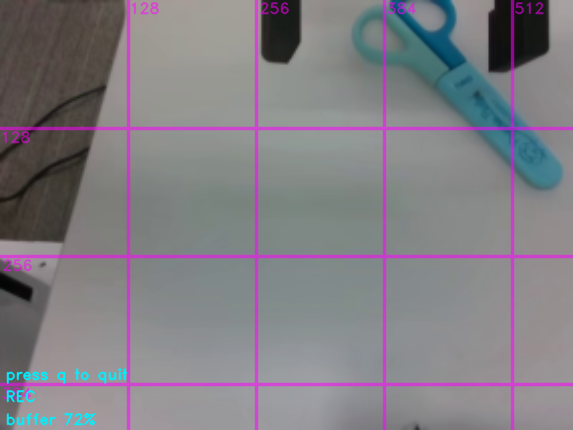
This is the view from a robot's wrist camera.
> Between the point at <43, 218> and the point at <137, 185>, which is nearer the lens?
point at <137, 185>
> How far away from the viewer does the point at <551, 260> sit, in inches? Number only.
8.5
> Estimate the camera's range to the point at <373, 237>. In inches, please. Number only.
9.0
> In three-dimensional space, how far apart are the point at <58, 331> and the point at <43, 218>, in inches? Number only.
39.7
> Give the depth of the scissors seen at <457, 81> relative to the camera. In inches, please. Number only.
9.7
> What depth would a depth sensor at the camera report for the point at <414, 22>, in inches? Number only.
10.4
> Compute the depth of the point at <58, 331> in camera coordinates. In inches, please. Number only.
9.1
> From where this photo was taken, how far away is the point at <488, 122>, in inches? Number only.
9.4
